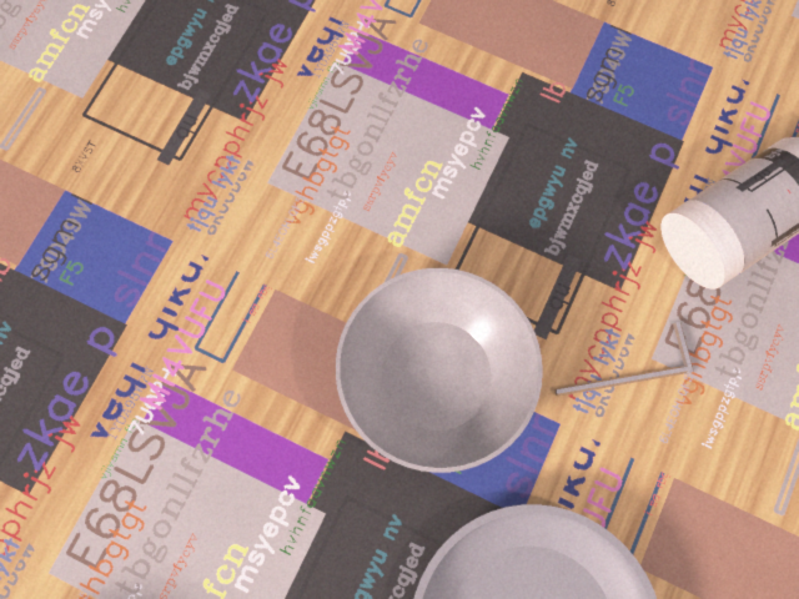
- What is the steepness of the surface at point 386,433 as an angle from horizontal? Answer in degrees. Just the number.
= 47
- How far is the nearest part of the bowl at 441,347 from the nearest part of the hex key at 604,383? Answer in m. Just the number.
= 0.027
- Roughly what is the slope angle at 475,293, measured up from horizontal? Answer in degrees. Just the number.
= 54
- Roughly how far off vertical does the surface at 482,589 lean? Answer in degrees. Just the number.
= 90
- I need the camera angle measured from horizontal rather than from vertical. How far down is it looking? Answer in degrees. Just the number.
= 75
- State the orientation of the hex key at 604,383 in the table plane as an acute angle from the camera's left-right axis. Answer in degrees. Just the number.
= 10
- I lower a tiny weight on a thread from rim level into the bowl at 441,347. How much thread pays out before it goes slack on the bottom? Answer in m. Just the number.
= 0.028
